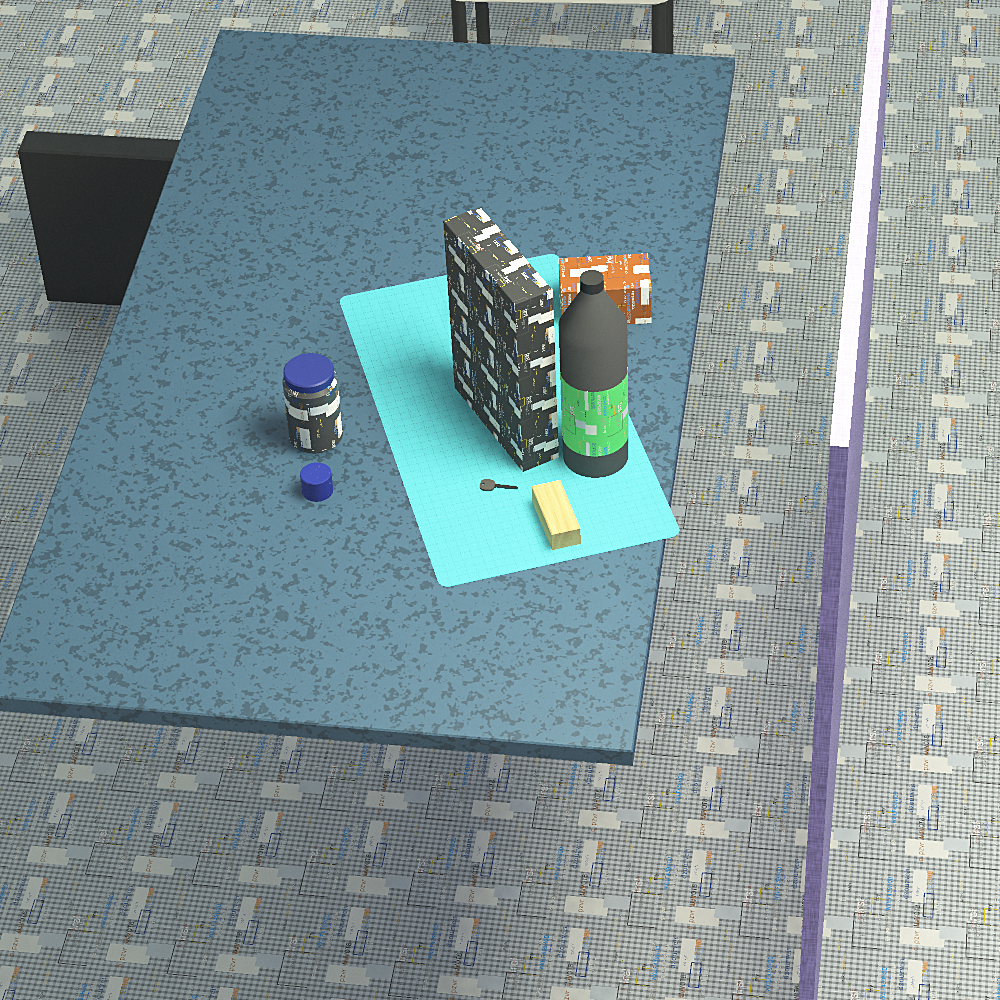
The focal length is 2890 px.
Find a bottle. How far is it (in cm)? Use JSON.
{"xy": [594, 381], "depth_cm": 370.1}
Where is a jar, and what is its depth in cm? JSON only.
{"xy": [312, 403], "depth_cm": 380.7}
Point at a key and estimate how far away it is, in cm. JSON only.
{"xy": [492, 485], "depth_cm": 381.6}
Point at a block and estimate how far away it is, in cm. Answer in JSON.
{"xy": [556, 515], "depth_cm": 373.3}
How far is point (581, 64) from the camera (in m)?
4.472
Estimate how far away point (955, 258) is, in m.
5.529
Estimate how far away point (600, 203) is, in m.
4.230
